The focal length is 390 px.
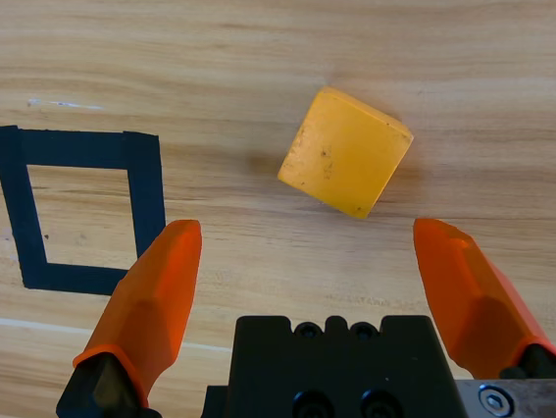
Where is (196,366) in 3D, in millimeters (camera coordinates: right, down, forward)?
(-53, 102, 249)

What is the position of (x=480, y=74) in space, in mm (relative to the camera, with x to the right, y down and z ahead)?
(89, -59, 164)

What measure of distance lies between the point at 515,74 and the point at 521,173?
0.04m

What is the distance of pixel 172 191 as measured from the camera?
21.1cm

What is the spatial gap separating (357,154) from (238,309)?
0.415 ft

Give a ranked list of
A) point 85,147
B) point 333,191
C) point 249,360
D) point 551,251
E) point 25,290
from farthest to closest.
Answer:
point 25,290
point 85,147
point 551,251
point 333,191
point 249,360

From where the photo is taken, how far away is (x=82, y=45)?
0.19 m

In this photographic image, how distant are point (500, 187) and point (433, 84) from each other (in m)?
0.06

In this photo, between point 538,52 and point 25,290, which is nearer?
point 538,52

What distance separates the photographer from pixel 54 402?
0.935 feet

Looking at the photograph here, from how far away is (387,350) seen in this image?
2.88 inches

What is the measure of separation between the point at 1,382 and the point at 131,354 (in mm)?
276

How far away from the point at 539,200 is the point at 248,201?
5.63 inches

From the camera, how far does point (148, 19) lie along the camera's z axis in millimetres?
183

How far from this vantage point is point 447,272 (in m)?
0.12

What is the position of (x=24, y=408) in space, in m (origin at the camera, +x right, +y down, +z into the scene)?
(-0.192, 0.151, 0.294)

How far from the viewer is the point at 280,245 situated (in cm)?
21.0

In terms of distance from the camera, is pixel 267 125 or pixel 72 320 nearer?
pixel 267 125

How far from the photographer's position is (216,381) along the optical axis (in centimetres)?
25.0

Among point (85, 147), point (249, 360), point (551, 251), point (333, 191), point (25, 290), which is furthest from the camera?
point (25, 290)

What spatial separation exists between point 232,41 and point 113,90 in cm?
6.8

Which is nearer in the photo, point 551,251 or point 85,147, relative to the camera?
point 551,251

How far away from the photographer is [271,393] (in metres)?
0.07
